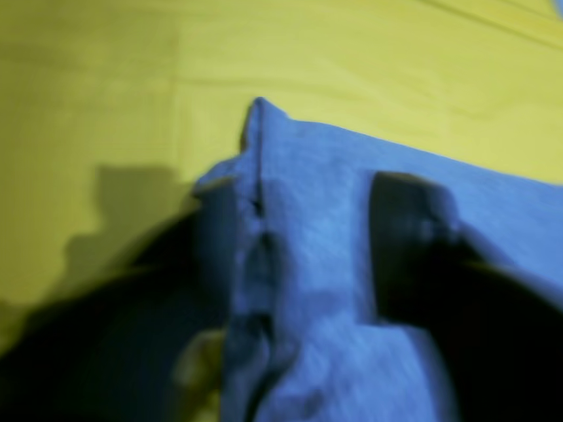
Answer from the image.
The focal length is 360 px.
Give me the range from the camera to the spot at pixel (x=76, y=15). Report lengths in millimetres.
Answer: It's about 242mm away.
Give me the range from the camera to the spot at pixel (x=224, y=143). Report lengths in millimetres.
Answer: It's about 233mm away.
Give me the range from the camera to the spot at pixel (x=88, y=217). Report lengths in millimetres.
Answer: It's about 206mm away.
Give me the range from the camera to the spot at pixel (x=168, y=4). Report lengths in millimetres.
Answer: It's about 258mm away.
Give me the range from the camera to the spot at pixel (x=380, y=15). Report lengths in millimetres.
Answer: It's about 294mm away.
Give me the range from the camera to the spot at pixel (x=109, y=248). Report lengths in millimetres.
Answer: It's about 203mm away.
